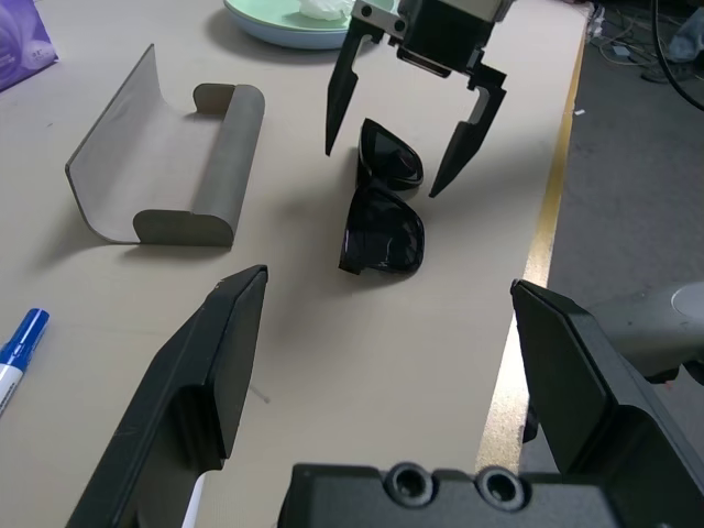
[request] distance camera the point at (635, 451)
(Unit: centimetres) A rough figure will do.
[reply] 8
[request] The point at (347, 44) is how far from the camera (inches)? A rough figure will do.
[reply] 10
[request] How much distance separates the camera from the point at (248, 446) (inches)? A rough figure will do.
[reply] 8
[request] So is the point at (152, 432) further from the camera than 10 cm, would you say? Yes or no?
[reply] no
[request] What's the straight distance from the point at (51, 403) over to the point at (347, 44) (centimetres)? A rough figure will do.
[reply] 25
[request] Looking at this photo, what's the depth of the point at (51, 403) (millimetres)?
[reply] 204
